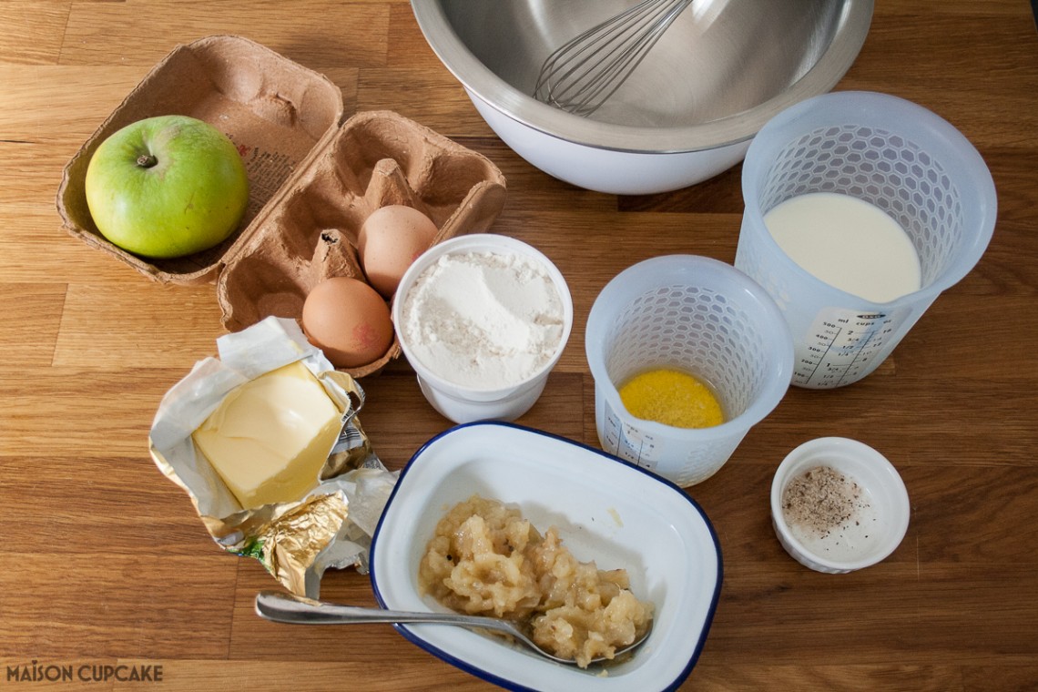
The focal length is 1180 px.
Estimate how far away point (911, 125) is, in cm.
58.0
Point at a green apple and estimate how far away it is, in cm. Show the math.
Pixel: (167, 186)
Endpoints: (86, 190), (249, 184)
Apparent size = √((249 - 86)² + (190 - 184)²) = 163 px
True size ≈ 8.7 cm
Distance from the camera = focal length · true size / apparent size = 1180 · 8.7 / 163 = 63.0 cm
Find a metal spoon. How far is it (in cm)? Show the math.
Pixel: (355, 616)
Endpoints: (259, 604), (638, 645)
Apparent size = √((638 - 259)² + (645 - 604)²) = 381 px
True size ≈ 16.8 cm
Distance from the camera = focal length · true size / apparent size = 1180 · 16.8 / 381 = 52.0 cm
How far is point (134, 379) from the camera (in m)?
0.638
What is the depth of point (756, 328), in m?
0.563
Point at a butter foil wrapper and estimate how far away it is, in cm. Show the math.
Pixel: (280, 523)
Endpoints: (209, 359), (360, 571)
Apparent size = √((360 - 209)² + (571 - 359)²) = 260 px
True size ≈ 12.7 cm
Distance from the camera = focal length · true size / apparent size = 1180 · 12.7 / 260 = 57.6 cm
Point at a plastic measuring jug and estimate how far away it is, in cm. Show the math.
Pixel: (876, 177)
Endpoints: (814, 388), (897, 97)
Apparent size = √((897 - 814)² + (388 - 97)²) = 303 px
True size ≈ 15.0 cm
Distance from the camera = focal length · true size / apparent size = 1180 · 15.0 / 303 = 58.4 cm
